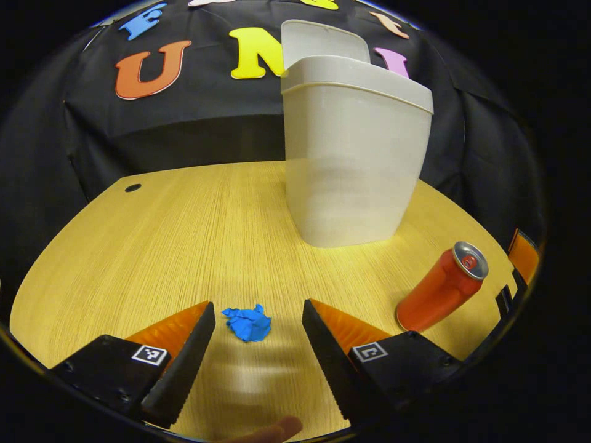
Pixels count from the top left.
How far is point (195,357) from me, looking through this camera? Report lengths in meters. around 0.077 meters
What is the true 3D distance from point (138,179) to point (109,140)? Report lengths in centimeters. around 22.1 centimeters
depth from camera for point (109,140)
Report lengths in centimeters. around 38.3 centimeters
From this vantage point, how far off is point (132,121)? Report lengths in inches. around 15.2 inches
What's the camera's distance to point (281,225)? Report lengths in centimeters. around 31.7 centimeters
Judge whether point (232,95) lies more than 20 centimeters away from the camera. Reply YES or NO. YES
